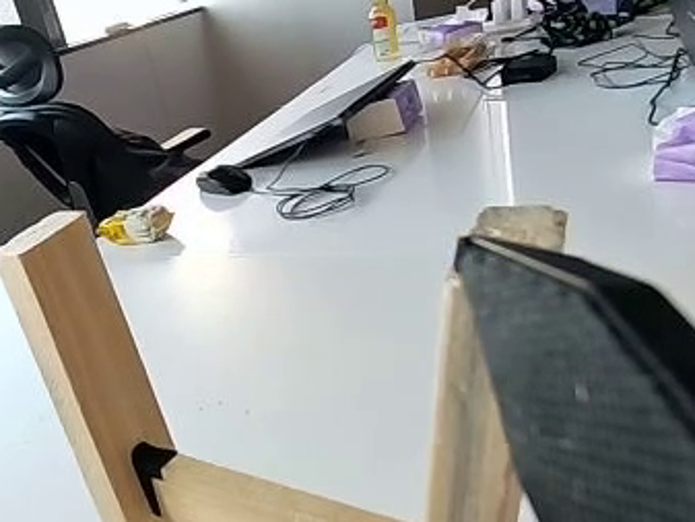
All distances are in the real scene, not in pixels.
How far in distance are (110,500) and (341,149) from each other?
58.9 centimetres

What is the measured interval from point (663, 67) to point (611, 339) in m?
0.783

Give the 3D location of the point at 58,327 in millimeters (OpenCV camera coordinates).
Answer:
(-76, 18, 158)

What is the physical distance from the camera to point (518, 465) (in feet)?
0.292

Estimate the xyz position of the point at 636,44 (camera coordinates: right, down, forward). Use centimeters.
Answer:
(35.5, -27.2, 83.2)

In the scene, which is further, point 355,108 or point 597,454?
point 355,108

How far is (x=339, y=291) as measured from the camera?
1.581 ft

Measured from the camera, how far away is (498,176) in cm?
59.1

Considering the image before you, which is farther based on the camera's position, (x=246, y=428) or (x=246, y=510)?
(x=246, y=428)

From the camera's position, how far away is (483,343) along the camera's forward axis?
9.8cm

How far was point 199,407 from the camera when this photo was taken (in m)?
0.402

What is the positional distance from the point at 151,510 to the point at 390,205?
1.402 feet

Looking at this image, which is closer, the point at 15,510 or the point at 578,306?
the point at 578,306

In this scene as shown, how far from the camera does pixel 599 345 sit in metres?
0.073

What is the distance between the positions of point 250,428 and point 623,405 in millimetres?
332

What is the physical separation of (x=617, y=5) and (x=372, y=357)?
814mm

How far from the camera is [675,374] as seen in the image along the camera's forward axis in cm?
6.7

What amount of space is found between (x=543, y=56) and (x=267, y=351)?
58.0cm

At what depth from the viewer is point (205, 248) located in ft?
1.938

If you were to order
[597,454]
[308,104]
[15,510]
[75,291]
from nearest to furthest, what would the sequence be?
[597,454] → [75,291] → [15,510] → [308,104]

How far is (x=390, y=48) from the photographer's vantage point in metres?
1.036

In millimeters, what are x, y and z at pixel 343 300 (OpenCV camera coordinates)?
(-4, 29, 470)

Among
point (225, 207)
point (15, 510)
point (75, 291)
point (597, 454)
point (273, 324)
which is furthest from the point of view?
point (225, 207)
